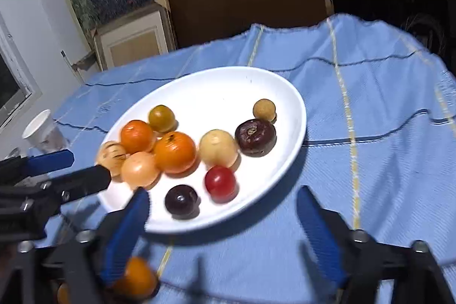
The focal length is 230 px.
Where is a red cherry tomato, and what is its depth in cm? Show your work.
Position in the image: (219, 180)
Edges: (204, 184), (236, 184)
Apparent span = 236 − 204 = 32 px
Real span ≈ 2.7 cm
Distance = focal length × real span / apparent span = 230 × 2.7 / 32 = 19.4 cm
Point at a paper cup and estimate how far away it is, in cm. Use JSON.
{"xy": [43, 134], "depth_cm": 31.7}
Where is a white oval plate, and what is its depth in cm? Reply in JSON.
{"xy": [213, 98], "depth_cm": 33.7}
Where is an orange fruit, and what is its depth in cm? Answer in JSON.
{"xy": [137, 138], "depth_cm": 26.3}
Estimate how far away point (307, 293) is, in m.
0.130
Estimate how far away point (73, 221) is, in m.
0.238
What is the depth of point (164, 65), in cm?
51.4
